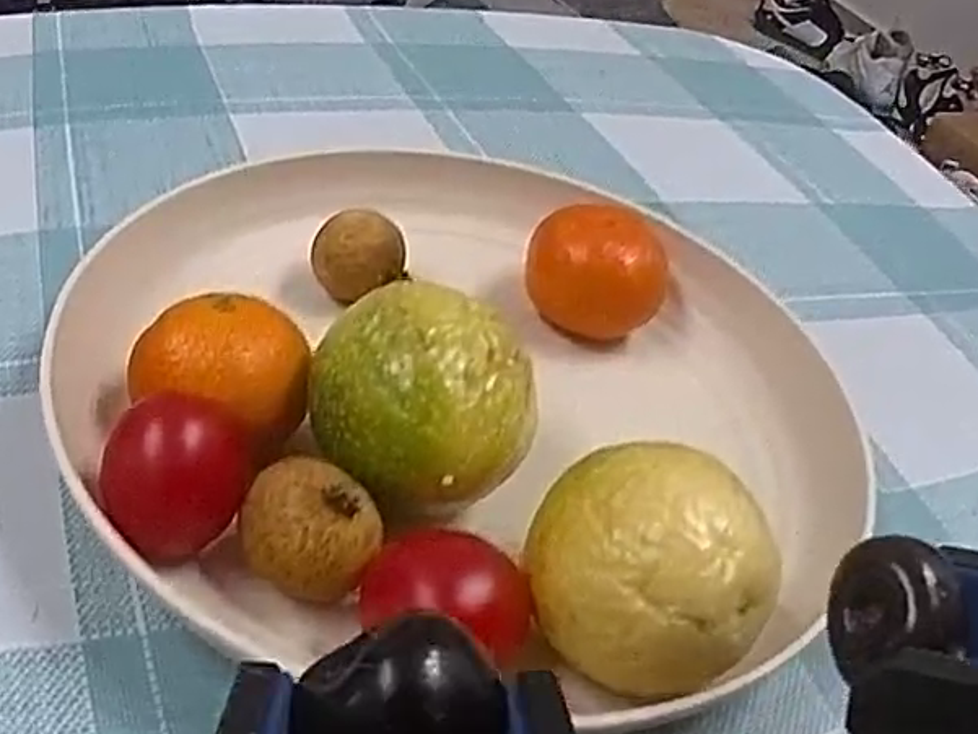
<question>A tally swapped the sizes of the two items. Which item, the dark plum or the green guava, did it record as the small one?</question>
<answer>the green guava</answer>
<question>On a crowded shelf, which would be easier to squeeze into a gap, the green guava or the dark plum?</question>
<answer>the dark plum</answer>
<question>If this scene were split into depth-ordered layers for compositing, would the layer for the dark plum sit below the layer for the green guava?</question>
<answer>no</answer>
